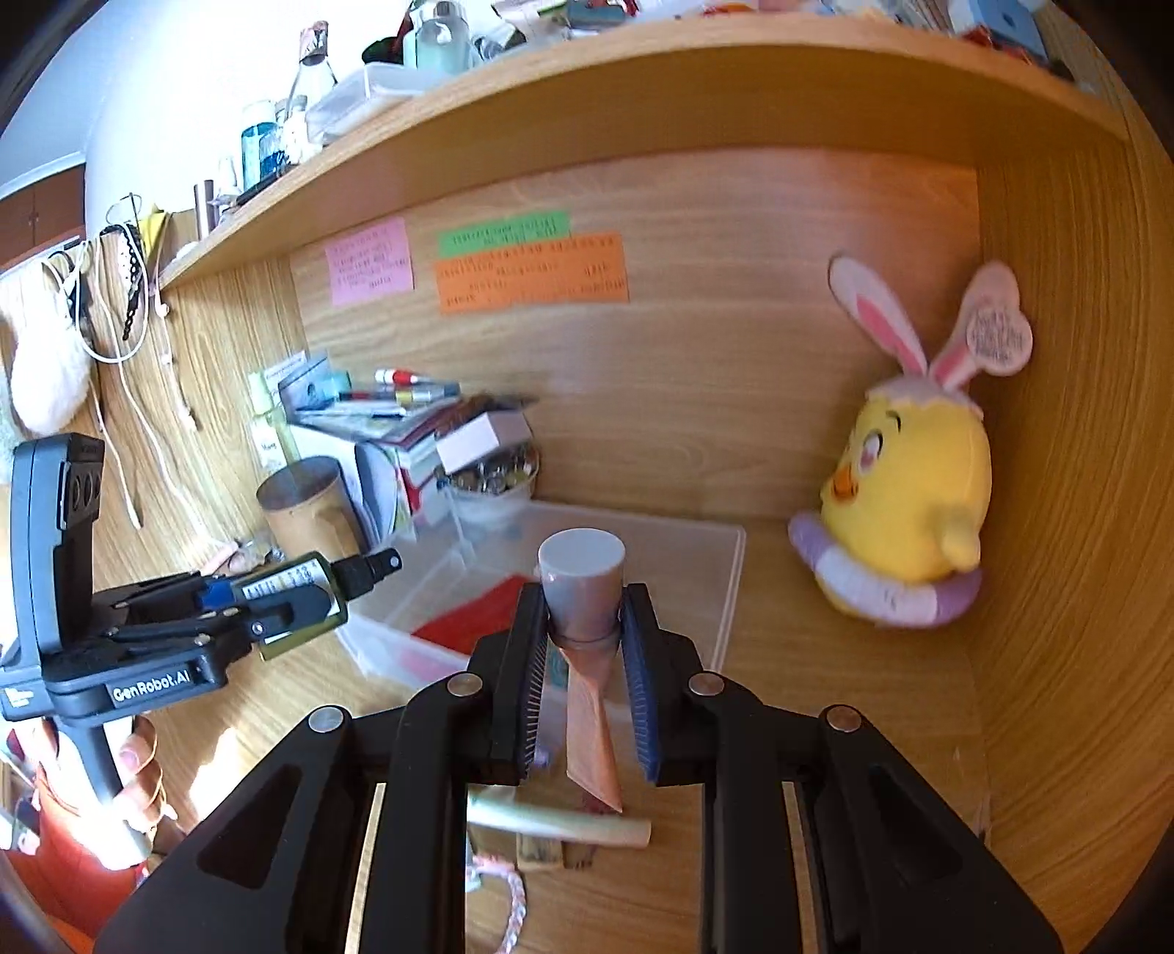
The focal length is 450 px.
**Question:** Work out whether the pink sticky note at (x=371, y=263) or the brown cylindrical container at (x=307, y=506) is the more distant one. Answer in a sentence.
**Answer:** From the camera's viewpoint, the farther of the pink sticky note at (x=371, y=263) and the brown cylindrical container at (x=307, y=506) is the pink sticky note.

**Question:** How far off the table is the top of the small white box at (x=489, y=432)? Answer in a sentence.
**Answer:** The top of the small white box at (x=489, y=432) is 115 millimeters above the table.

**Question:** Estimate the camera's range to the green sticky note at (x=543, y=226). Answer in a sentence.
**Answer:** Looking through the camera, the green sticky note at (x=543, y=226) is about 367 millimeters away.

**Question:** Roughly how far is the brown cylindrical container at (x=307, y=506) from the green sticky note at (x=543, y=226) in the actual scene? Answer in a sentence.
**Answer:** A straight line from the brown cylindrical container at (x=307, y=506) to the green sticky note at (x=543, y=226) would be 330 millimeters long.

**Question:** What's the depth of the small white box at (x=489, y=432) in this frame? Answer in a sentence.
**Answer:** The distance from the camera to the small white box at (x=489, y=432) is 419 millimeters.

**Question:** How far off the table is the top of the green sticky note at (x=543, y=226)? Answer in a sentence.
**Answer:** Measured up from the table, the highest point of the green sticky note at (x=543, y=226) is at 297 millimeters.

